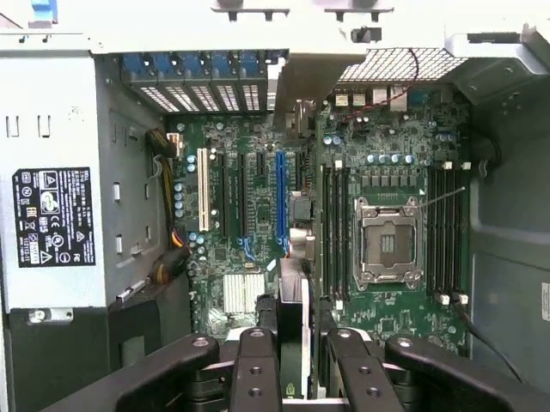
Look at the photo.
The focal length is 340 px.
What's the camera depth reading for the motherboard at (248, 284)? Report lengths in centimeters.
The picture puts the motherboard at (248, 284) at a depth of 36.1 centimetres.

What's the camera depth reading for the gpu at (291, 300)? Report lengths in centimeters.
The picture puts the gpu at (291, 300) at a depth of 12.2 centimetres.

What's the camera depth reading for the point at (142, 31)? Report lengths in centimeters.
The picture puts the point at (142, 31) at a depth of 20.8 centimetres.

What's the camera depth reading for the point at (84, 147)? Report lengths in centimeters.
The picture puts the point at (84, 147) at a depth of 21.5 centimetres.

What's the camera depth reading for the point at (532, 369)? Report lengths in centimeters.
The picture puts the point at (532, 369) at a depth of 28.2 centimetres.

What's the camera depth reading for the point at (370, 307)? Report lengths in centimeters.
The picture puts the point at (370, 307) at a depth of 36.9 centimetres.

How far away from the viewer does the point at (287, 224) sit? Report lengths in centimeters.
From where the picture was taken, the point at (287, 224) is about 35.9 centimetres away.

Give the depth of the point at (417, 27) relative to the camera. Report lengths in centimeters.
The point at (417, 27) is at a depth of 21.1 centimetres.

